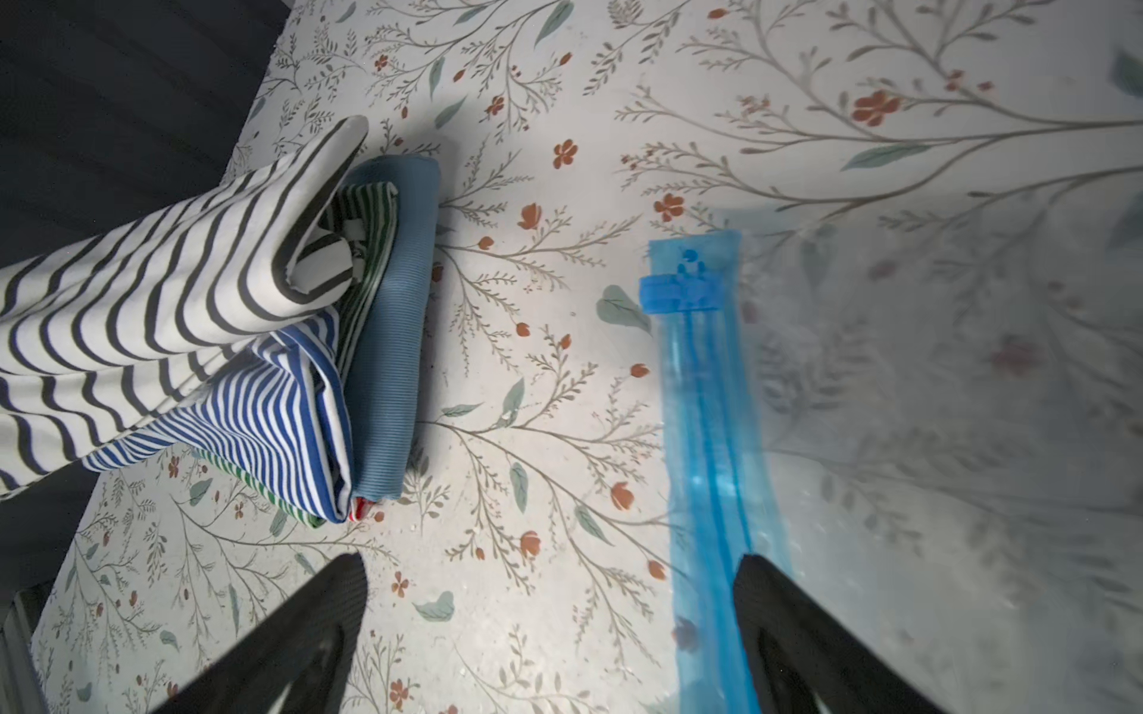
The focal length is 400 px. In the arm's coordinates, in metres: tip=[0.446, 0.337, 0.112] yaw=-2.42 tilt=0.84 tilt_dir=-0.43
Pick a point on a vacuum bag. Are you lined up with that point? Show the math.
Vacuum bag: pixel (927, 433)
Spot straight below the gripper: (647, 533)
Error right in the image ≈ 0.105 m
Error up in the image ≈ 0.036 m
Image right, in the arm's axes = (cos(yaw), sin(yaw)) = (cos(-2.42), sin(-2.42)) = (-0.751, -0.661)
Image up, in the arm's axes = (-sin(yaw), cos(yaw)) = (0.661, -0.751)
Move = error right × image right + error up × image up = 0.105 × (-0.751, -0.661) + 0.036 × (0.661, -0.751) = (-0.055, -0.096) m
Target = tip + move = (0.446, 0.337) + (-0.055, -0.096) = (0.391, 0.241) m
Length of the move = √((-0.055)² + (-0.096)²) = 0.111 m
Lined up (within 0.02 m)? 0.111 ≥ 0.02, so no
